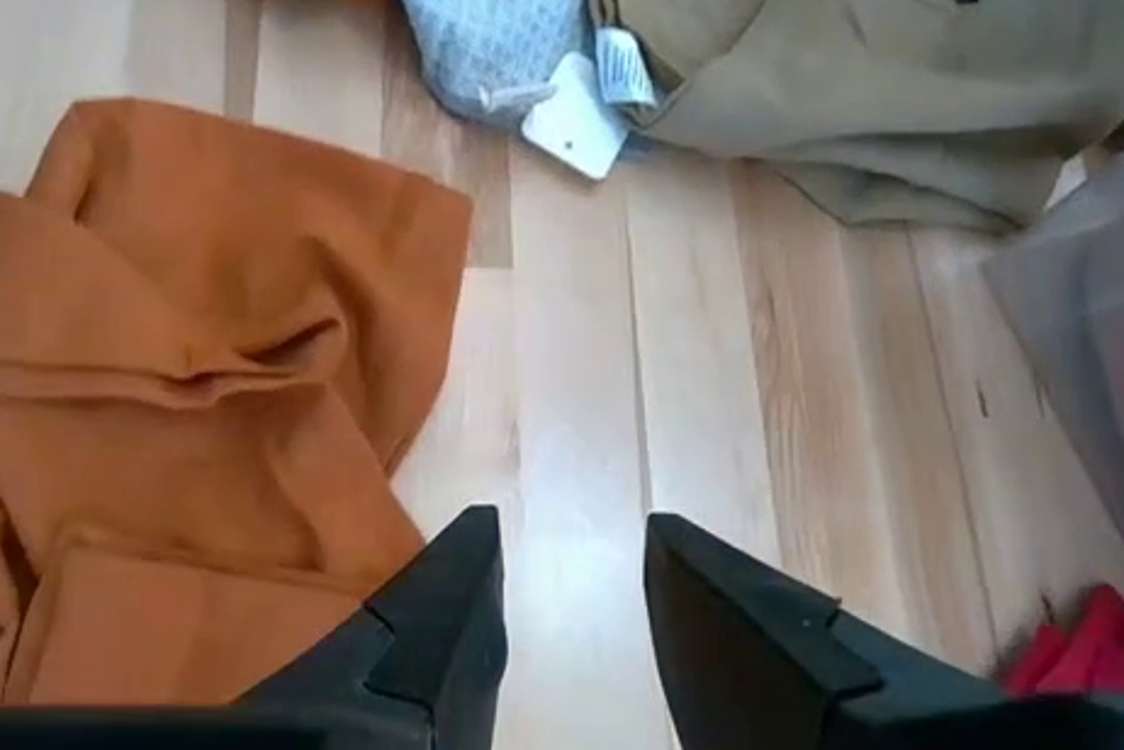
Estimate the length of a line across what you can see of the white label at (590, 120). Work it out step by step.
True span ≈ 3.2 cm
Edges: (550, 95), (624, 141)
Span in the image = √((624 − 550)² + (141 − 95)²) = 87 px
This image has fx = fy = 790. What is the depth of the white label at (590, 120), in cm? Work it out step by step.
Distance = focal length × true span / span in the image = 790 × 3.2 / 87 = 29.1 cm
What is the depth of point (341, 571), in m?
0.216
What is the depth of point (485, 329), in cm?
26.3
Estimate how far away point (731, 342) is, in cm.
28.2
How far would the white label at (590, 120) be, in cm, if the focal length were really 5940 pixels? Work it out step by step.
Distance = focal length × true span / span in the image = 5940 × 3.2 / 87 = 218.5 cm
